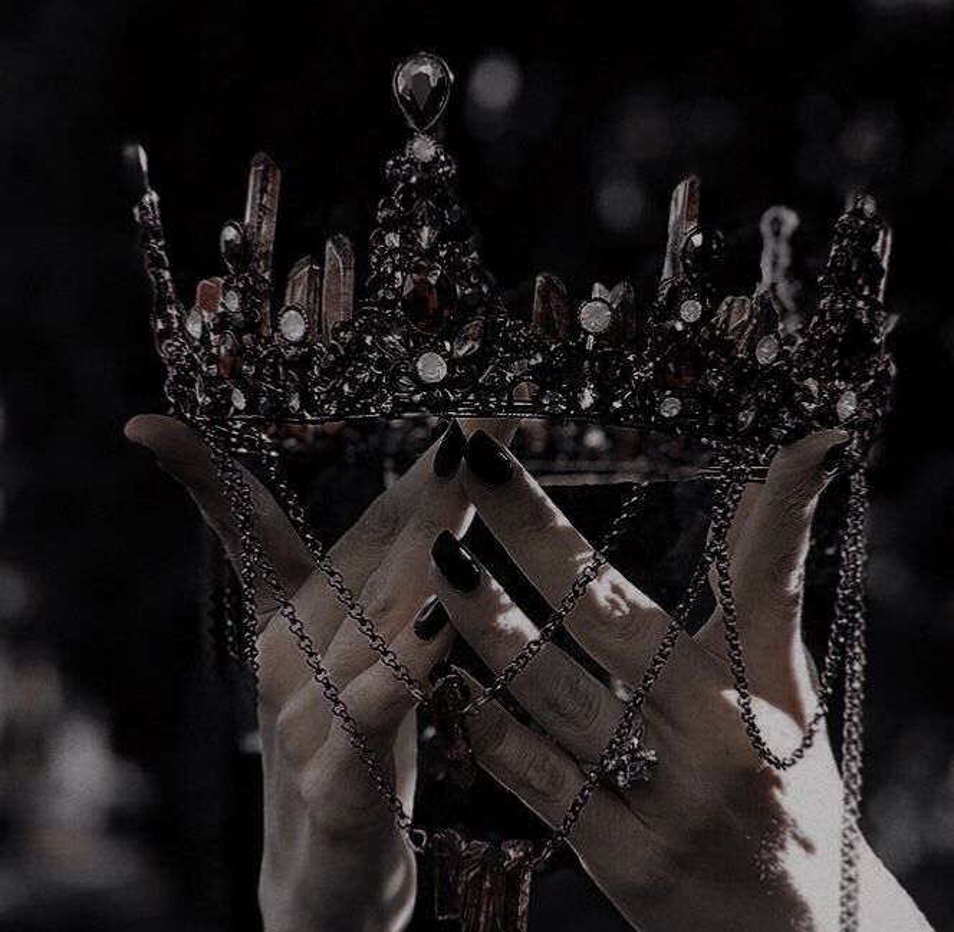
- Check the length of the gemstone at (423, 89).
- approx. 1.9 cm
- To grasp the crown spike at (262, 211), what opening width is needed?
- approx. 0.8 cm
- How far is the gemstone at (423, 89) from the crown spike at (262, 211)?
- approx. 6.1 cm
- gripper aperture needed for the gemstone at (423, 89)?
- approx. 1.3 cm
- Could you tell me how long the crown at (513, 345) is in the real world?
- approx. 17.9 cm
